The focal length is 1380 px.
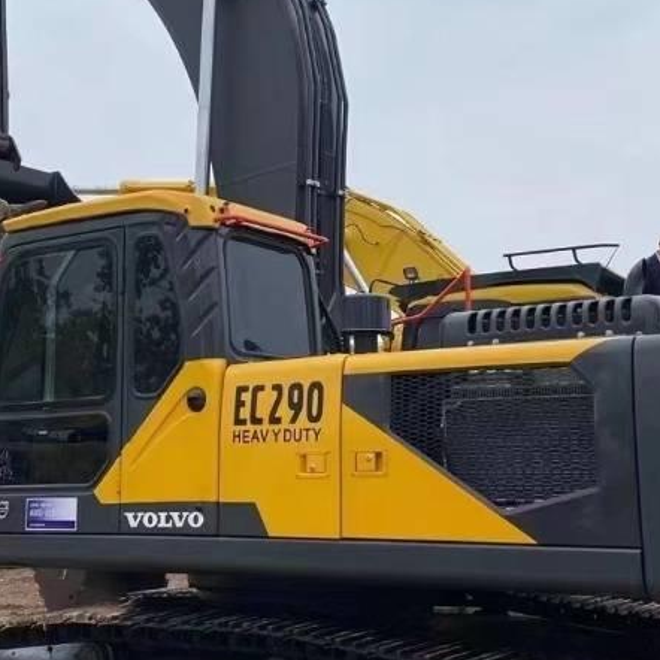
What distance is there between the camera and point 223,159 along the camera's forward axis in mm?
6845

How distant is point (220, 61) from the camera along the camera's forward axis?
6.92 meters

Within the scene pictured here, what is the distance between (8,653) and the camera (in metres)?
6.38

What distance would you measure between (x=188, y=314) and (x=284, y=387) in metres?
0.52

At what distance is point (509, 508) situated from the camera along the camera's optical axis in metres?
4.64

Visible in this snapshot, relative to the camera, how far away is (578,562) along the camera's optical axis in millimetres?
4453

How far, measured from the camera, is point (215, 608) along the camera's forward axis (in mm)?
5877

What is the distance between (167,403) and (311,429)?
0.64 metres

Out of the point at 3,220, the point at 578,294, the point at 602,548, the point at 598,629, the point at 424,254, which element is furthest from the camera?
the point at 424,254

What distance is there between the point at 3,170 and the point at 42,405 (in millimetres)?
2079

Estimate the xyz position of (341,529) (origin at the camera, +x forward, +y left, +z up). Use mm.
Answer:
(4896, -38, -702)

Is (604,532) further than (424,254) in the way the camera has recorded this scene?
No

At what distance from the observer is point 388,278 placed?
13.3 meters

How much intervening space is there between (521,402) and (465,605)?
1.11 metres

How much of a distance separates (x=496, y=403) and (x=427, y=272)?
27.4 ft

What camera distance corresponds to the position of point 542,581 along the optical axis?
4.52 m

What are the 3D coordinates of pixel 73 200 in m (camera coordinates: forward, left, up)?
(7.46, 1.40, 0.71)

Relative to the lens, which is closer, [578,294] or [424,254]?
[578,294]

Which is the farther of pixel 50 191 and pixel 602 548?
pixel 50 191

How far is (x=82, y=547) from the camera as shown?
5467 millimetres

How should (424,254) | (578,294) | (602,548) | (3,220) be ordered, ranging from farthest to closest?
(424,254)
(578,294)
(3,220)
(602,548)

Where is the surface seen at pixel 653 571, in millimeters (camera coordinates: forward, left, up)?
(4323, -997, -743)

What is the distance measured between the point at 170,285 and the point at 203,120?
5.62 ft
